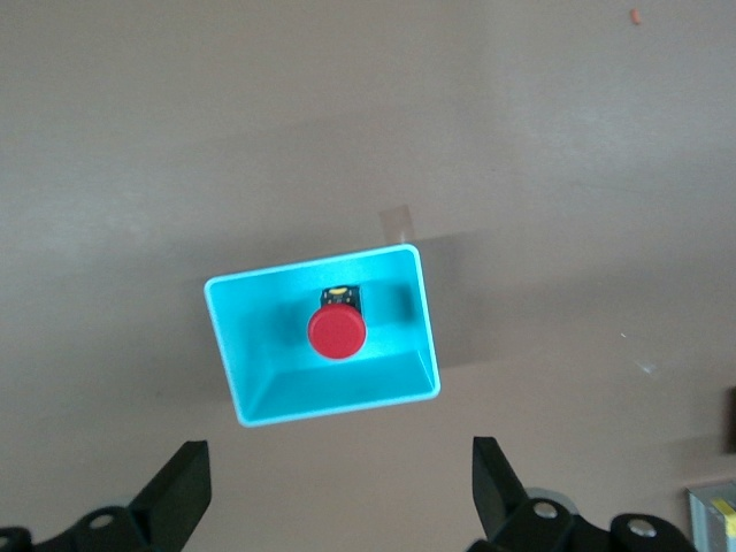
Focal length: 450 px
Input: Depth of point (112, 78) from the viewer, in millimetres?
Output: 337 mm
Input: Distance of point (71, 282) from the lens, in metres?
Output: 0.368 m
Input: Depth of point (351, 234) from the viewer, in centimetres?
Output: 35.8 cm
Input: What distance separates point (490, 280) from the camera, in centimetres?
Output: 36.5 cm
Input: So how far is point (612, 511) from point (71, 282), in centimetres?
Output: 51.7 cm
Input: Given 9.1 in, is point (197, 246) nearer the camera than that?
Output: no
